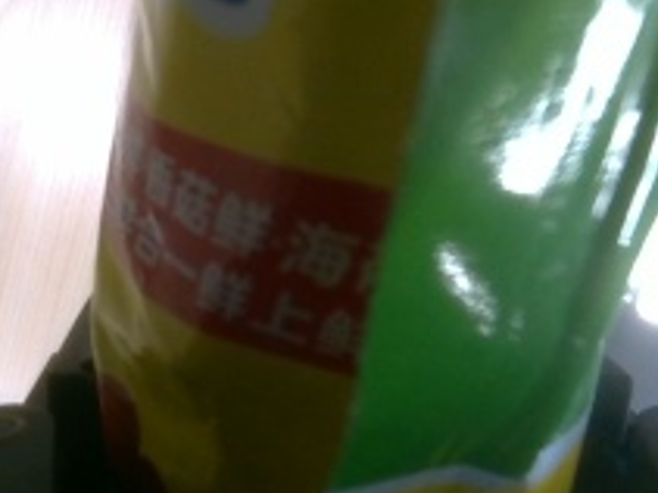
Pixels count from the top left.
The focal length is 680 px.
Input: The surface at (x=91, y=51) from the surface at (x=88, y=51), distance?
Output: 0.1 in
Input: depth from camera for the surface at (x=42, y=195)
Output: That's 12.2 in.
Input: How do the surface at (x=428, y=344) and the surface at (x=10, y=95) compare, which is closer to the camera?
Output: The surface at (x=428, y=344), I think.
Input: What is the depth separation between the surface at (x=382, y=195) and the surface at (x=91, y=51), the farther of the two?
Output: Close to 10.7 in.
